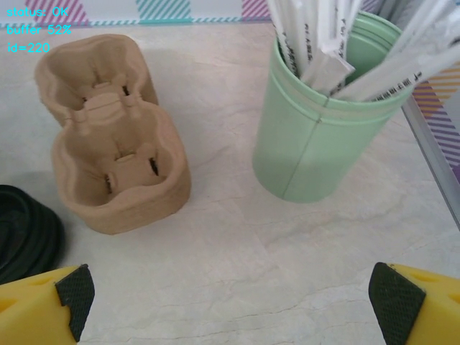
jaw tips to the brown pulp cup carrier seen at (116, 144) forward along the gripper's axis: 18.7 cm.
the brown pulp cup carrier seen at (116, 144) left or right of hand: Left.
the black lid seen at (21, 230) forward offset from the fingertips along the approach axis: 12.6 cm.
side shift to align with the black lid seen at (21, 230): Left by 17.9 cm.
